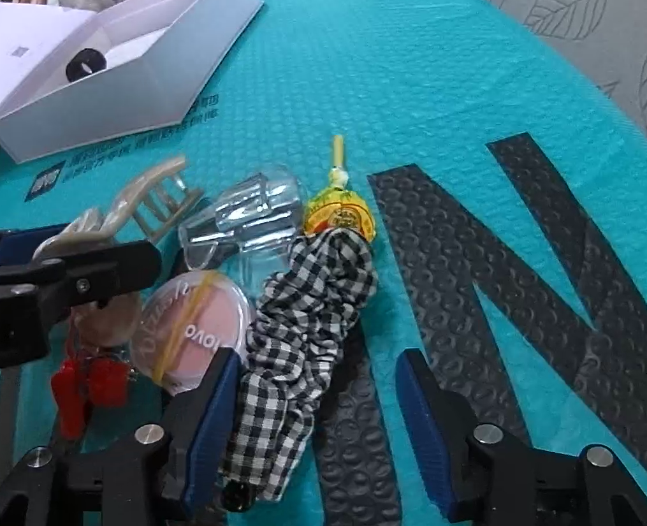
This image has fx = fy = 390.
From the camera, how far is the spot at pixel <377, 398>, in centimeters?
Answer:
Roughly 12.3 cm.
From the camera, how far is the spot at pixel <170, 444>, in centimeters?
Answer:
Roughly 7.3 cm.
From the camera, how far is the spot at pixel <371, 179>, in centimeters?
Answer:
Roughly 17.7 cm.
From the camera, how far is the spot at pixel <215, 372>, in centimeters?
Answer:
Roughly 9.8 cm.
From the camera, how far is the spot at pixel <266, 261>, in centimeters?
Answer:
Roughly 16.2 cm.
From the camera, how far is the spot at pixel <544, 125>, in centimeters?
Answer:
Roughly 16.7 cm.
